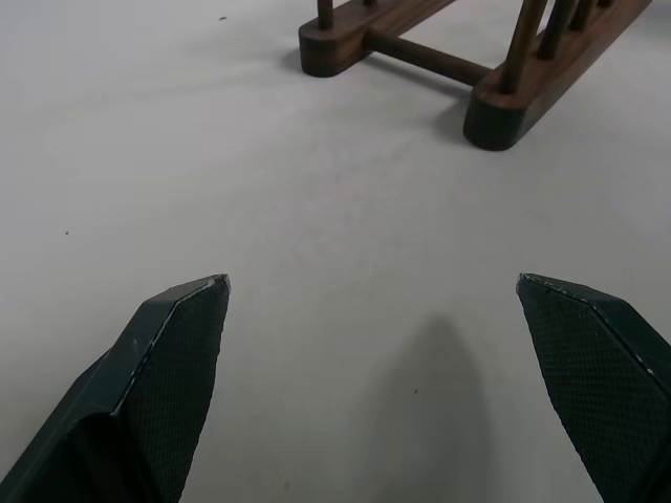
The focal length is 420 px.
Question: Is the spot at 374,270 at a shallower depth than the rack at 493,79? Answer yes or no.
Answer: yes

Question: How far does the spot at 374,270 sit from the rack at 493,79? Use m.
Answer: 0.101 m

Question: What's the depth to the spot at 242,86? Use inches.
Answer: 8.1 in

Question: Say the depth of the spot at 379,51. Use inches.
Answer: 8.4 in

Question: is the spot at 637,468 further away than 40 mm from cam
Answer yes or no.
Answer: yes

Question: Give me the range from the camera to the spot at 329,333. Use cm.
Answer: 11.9 cm

